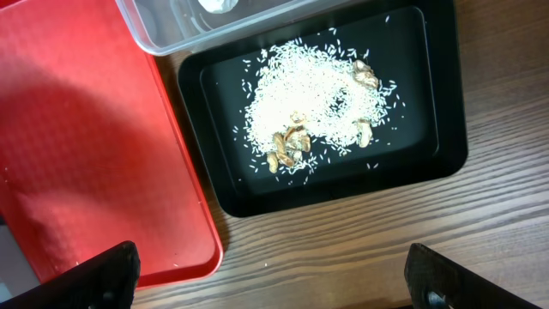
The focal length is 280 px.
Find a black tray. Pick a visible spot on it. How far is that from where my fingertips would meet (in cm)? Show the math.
Where the fingertips would meet: at (271, 256), depth: about 9.5 cm
Black tray: at (410, 42), depth: about 28.8 cm
Forward = object depth - fingertip depth = 28.8 - 9.5 = 19.3 cm
Right of the fingertips: about 14.5 cm
Down from the fingertips: about -15.1 cm
Total distance = sqrt(forward^2 + right^2 + down^2) = sqrt(19.3^2 + 14.5^2 + (-15.1)^2) = 28.5 cm
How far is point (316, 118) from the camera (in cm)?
31.7
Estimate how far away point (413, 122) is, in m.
0.310
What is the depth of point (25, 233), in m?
0.403
